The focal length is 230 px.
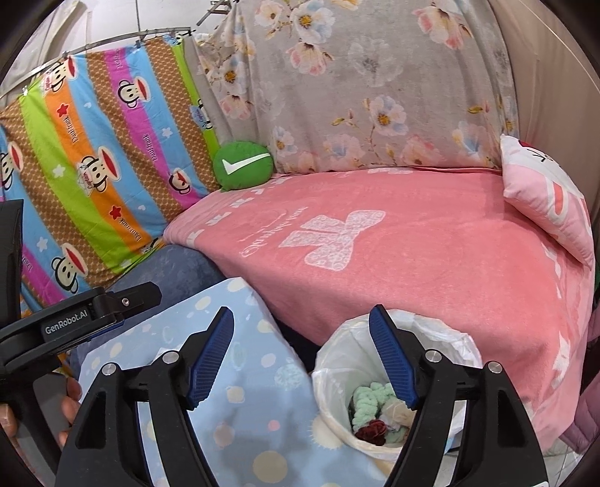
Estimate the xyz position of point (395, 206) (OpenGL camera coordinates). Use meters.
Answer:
(0.275, 0.131, -0.634)

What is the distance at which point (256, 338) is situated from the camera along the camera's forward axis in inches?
17.18

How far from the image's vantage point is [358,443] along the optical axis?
212mm

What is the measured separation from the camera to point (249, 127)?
3.886 feet

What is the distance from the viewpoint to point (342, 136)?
0.935 m

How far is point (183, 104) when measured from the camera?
3.190 ft

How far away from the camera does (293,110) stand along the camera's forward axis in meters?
0.963

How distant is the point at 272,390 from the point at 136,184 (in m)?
1.074

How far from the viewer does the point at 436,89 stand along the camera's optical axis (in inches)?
22.29

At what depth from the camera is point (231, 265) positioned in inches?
27.76

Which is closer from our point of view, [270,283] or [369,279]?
[369,279]

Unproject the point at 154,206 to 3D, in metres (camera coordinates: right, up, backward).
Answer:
(-0.741, 0.230, -0.987)

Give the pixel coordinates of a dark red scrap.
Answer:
(371,431)

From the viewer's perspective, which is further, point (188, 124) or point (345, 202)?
point (188, 124)

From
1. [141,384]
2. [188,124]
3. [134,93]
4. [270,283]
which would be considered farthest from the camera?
[188,124]

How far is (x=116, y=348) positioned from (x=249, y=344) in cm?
46.2

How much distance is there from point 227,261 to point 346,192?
1.557ft

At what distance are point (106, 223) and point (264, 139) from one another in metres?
0.975

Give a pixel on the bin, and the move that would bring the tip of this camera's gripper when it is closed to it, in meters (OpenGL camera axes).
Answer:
(338, 360), offset (0.061, -0.148, -0.233)
